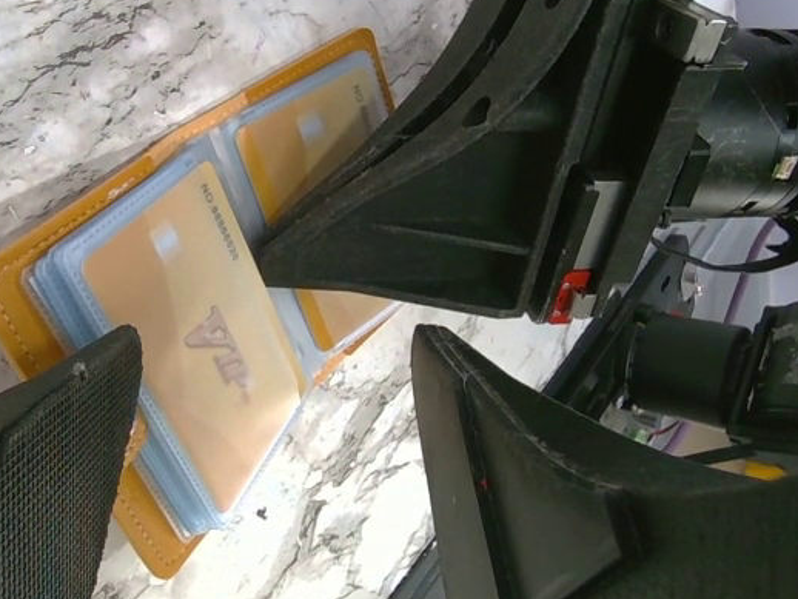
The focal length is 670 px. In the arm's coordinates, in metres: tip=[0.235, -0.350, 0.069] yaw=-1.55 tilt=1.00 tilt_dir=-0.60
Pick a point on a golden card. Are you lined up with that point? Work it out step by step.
Golden card: at (173, 277)
Going straight down, the gripper lands at: (187, 315)
Error right in the image ≈ -0.003 m
Error up in the image ≈ 0.010 m
Image right, in the arm's axes = (cos(yaw), sin(yaw)) = (cos(-1.55), sin(-1.55)) = (0.021, -1.000)
Image up, in the arm's axes = (-sin(yaw), cos(yaw)) = (1.000, 0.021)
Move = error right · image right + error up · image up = -0.003 · (0.021, -1.000) + 0.010 · (1.000, 0.021) = (0.010, 0.003) m
New position = tip + move = (0.235, -0.350) + (0.010, 0.003) = (0.245, -0.347) m
Length of the move = √(0.010² + 0.003²) = 0.010 m
Lined up (within 0.02 m)? 0.010 < 0.02, so yes
